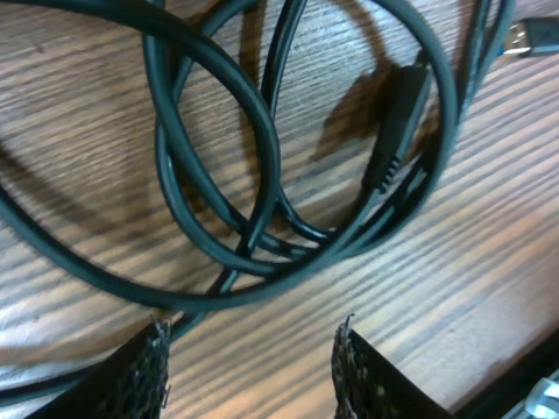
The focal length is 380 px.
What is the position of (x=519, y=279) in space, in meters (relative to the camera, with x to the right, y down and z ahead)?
(0.149, 0.044, 0.242)

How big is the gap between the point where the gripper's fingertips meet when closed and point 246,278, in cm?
4.2

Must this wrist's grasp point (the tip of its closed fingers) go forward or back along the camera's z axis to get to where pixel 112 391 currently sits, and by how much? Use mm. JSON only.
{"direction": "back", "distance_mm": 36}

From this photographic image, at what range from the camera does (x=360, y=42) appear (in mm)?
130

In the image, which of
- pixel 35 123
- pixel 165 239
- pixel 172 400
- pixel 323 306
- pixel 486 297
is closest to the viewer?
pixel 35 123

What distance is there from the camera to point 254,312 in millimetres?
144

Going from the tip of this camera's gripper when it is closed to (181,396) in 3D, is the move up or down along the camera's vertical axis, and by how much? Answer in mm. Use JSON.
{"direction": "down", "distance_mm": 37}

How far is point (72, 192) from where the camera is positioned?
3.91 inches

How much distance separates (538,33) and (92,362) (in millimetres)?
215

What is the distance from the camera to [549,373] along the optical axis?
276 millimetres

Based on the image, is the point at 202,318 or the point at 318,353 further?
the point at 318,353

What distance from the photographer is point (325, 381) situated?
0.18 metres

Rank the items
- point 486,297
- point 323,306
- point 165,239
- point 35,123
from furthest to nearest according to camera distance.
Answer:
1. point 486,297
2. point 323,306
3. point 165,239
4. point 35,123

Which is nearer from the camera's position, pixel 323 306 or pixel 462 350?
pixel 323 306

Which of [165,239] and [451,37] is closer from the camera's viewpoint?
[165,239]

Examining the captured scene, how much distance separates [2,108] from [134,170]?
34 millimetres

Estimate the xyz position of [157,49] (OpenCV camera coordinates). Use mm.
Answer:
(-30, -40, 92)

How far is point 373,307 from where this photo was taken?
179mm

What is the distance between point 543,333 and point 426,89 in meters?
0.25

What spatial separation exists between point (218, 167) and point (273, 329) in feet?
0.24

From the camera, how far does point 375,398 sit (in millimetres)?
67

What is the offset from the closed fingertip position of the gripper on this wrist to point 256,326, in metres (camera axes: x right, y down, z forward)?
(-0.002, 0.012, 0.052)

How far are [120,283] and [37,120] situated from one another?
1.88 inches

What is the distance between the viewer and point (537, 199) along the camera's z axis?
0.22m

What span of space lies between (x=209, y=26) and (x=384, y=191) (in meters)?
0.07

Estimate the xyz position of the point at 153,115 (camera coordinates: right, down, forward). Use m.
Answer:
(-0.035, -0.026, 0.104)

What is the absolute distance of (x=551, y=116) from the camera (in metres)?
0.20
